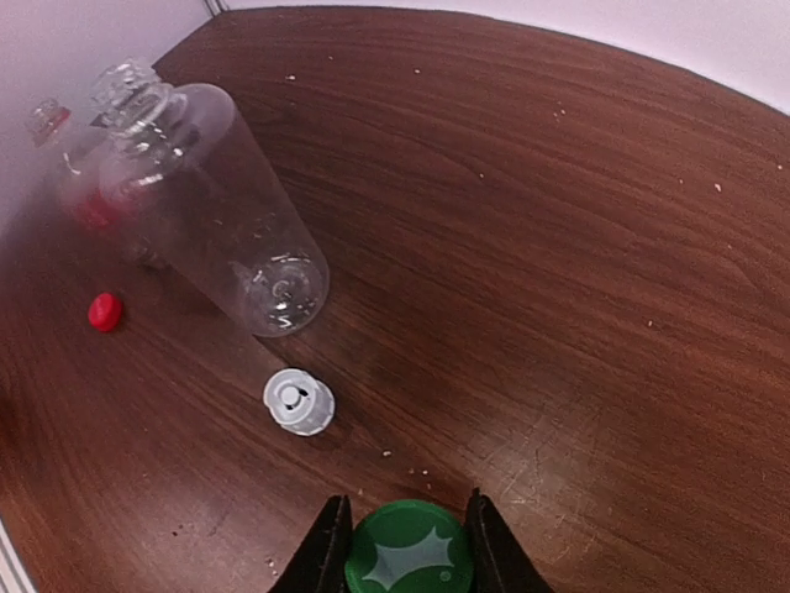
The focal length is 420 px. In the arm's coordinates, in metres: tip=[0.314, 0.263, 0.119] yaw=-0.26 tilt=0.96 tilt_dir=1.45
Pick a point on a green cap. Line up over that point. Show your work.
Green cap: at (410, 546)
Where the gripper would land: (407, 518)
Gap right in the image ≈ 0.002 m
Gap up in the image ≈ -0.007 m
Image right, in the arm's axes = (cos(yaw), sin(yaw)) = (cos(-0.26), sin(-0.26)) = (0.966, -0.257)
Image up, in the arm's axes = (-sin(yaw), cos(yaw)) = (0.257, 0.966)
Move = gap right · image right + gap up · image up = 0.002 · (0.966, -0.257) + (-0.007) · (0.257, 0.966) = (0.000, -0.007) m
Target = tip + move = (0.314, 0.263) + (0.000, -0.007) = (0.314, 0.256) m
Length of the move = √(0.000² + (-0.007)²) = 0.007 m
Already lined up (within 0.02 m)? 0.007 < 0.02, so yes
